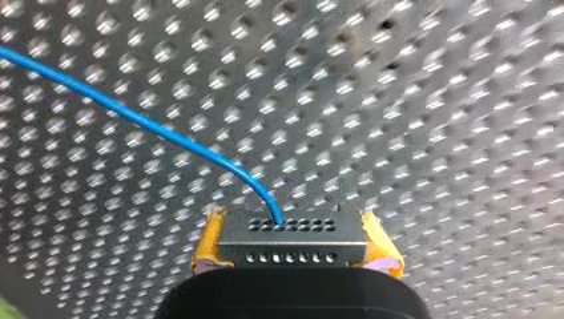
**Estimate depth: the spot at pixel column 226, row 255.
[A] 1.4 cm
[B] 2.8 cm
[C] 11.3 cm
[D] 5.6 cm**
C

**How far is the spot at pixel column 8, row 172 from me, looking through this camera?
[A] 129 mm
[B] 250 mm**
B

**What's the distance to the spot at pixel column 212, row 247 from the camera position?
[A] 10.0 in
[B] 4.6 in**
B

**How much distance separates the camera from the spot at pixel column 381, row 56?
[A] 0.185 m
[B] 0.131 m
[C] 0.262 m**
A

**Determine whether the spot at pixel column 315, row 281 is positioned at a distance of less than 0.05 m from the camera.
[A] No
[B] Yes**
A

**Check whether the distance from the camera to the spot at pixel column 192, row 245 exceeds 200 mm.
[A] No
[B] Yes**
B

